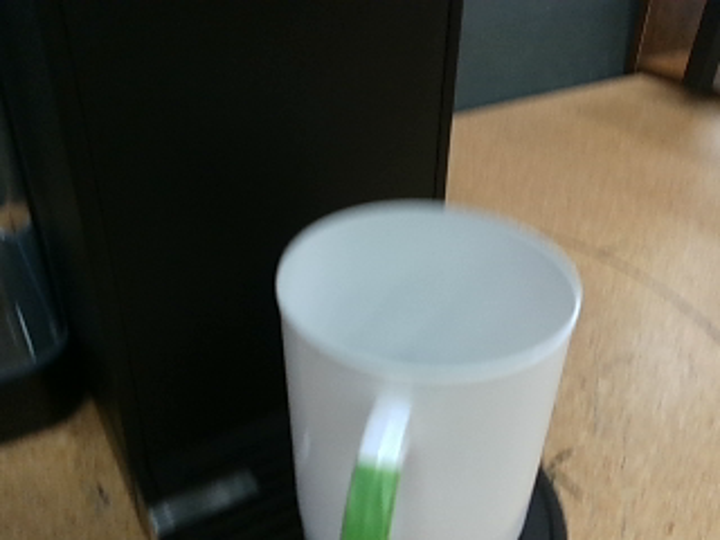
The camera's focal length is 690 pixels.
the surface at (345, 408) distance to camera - 14.5cm
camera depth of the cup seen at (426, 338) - 20.7cm
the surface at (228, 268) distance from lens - 20.6cm
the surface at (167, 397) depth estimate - 21.7cm
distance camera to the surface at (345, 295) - 19.8cm
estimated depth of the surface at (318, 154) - 20.3cm
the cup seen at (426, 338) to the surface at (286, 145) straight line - 7.0cm
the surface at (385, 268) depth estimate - 19.9cm
